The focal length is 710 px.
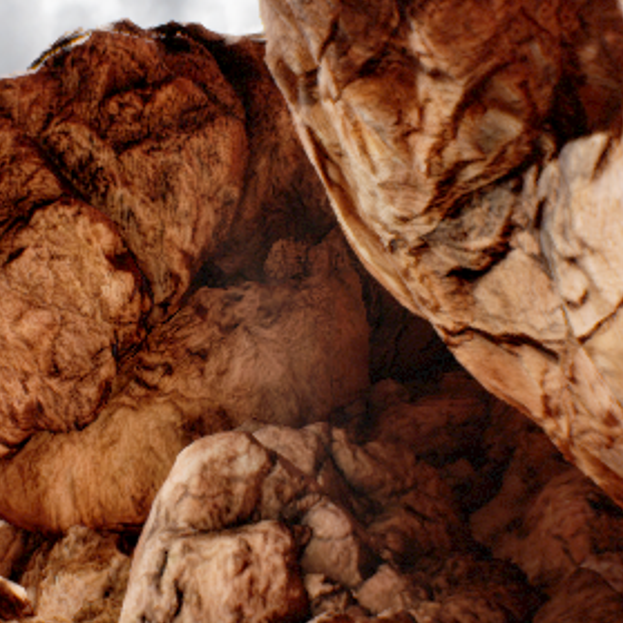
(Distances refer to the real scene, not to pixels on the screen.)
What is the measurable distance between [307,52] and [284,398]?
23.7 metres

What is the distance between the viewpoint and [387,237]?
54.3 feet

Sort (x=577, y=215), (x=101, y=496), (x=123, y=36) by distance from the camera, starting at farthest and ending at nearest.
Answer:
1. (x=101, y=496)
2. (x=123, y=36)
3. (x=577, y=215)

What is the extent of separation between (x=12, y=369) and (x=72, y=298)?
4803mm

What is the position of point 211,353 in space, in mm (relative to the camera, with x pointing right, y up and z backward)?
(-5367, -2181, -36951)

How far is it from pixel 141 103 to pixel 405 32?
825 inches

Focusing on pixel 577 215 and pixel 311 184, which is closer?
pixel 577 215

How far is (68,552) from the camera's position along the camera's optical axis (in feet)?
112

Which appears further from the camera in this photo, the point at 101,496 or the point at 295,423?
the point at 295,423

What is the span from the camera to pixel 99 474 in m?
34.4

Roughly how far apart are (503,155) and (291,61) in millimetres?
7358

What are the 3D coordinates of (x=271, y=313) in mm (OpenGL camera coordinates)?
(-2327, -83, -38302)

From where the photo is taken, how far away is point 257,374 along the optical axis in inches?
1464

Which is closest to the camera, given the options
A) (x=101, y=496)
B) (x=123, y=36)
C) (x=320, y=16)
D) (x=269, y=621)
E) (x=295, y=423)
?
(x=320, y=16)

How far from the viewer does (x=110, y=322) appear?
3146cm

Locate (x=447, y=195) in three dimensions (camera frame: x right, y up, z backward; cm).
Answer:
(231, 209, -1341)

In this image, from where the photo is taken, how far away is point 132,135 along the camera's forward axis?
101 ft

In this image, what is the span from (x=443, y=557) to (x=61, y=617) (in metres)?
15.2

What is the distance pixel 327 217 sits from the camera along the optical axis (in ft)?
122

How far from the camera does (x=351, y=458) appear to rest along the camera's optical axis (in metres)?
33.1

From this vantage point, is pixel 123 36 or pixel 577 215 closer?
pixel 577 215

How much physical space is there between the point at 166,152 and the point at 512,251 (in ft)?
72.8

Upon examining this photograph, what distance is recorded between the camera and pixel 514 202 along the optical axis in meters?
11.8
